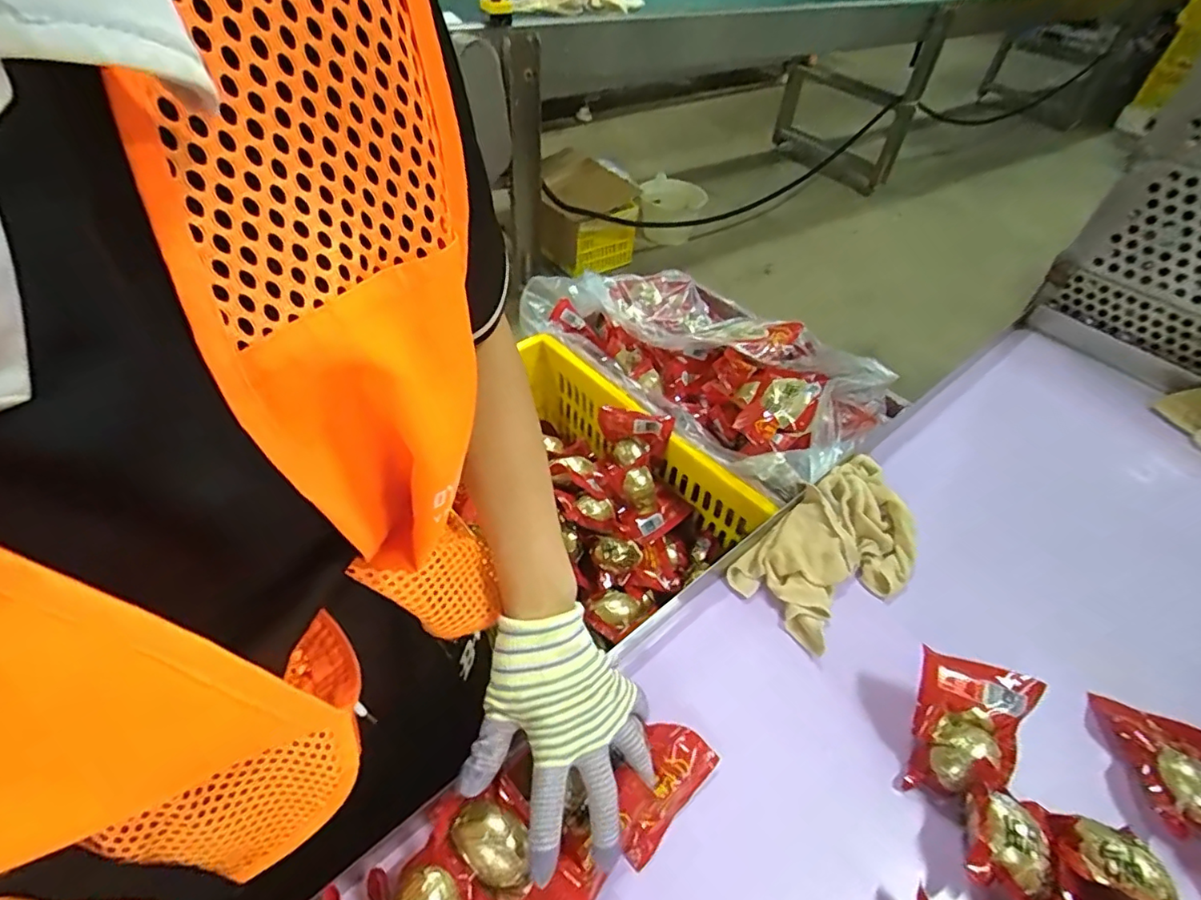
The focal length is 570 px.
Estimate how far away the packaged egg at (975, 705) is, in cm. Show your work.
Edges: (979, 661), (953, 796)
Physical size ≈ 10.8 cm
Apparent size = √((979 - 953)² + (796 - 661)²) = 137 px
Depth = focal length × physical size / apparent size = 570 × 10.8 / 137 = 44.9 cm
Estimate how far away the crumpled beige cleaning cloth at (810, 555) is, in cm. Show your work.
Edges: (874, 460), (740, 596)
Physical size ≈ 19.3 cm
Apparent size = √((874 - 740)² + (596 - 460)²) = 191 px
Depth = focal length × physical size / apparent size = 570 × 19.3 / 191 = 57.6 cm
